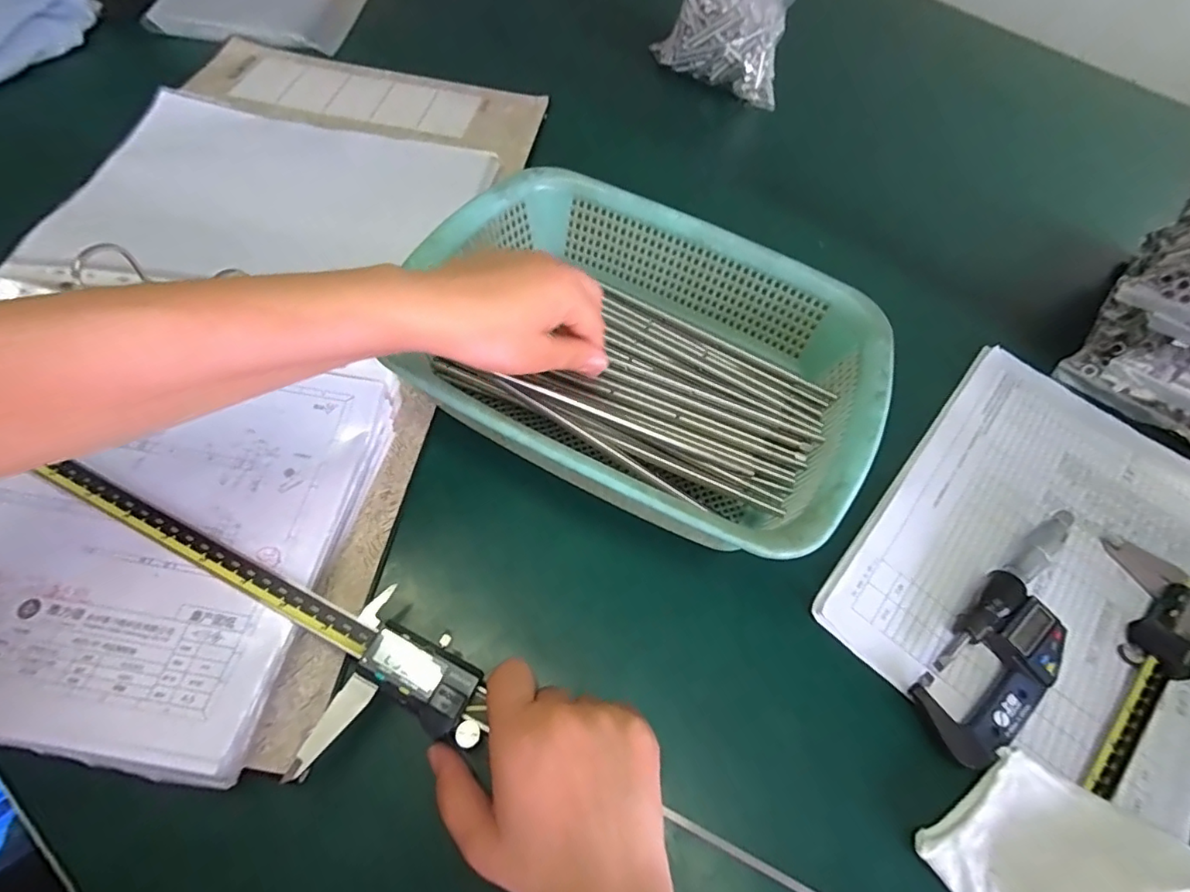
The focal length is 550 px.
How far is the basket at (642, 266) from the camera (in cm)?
37.5
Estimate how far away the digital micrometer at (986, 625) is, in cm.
33.5
